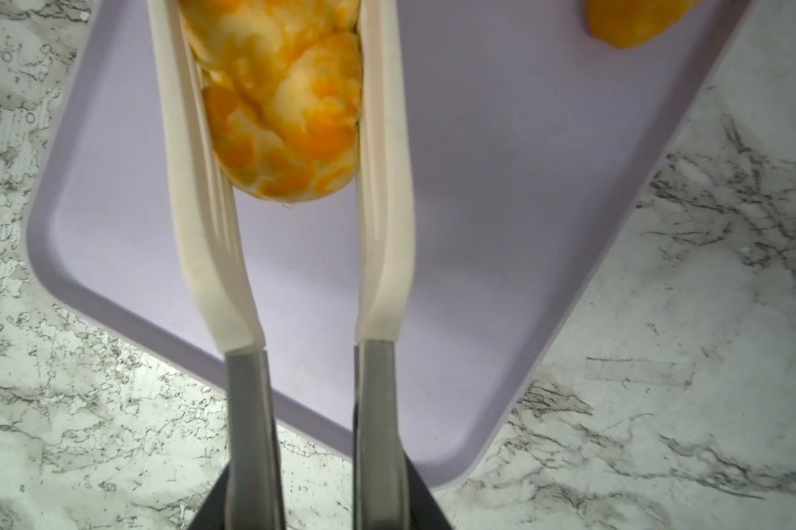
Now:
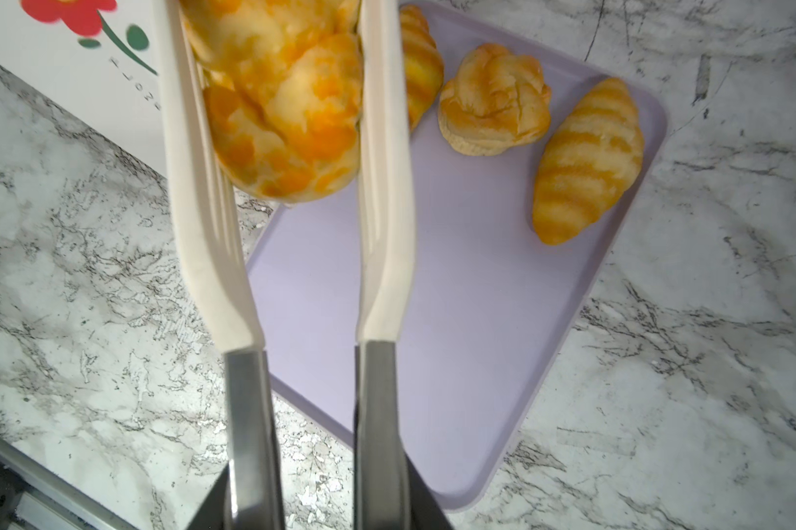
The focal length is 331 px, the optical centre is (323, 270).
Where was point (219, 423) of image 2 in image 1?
[75, 399]
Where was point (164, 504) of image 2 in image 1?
[15, 514]
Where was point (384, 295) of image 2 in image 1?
moved
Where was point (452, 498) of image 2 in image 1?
[432, 468]
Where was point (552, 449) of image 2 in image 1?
[576, 387]
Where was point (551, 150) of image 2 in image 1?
out of view
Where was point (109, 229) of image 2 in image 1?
out of view
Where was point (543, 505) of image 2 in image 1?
[556, 461]
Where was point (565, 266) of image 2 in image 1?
[633, 97]
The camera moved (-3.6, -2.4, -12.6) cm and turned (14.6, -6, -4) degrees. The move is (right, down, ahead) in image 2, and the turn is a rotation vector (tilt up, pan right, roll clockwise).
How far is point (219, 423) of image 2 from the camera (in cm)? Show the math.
In image 1: (75, 399)
Lens distortion: small, but non-square pixels can throw off triangulation
Estimated depth ≈ 31.5 cm
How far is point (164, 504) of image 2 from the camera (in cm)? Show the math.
In image 1: (15, 514)
Lens distortion: small, but non-square pixels can throw off triangulation
Estimated depth ≈ 31.3 cm
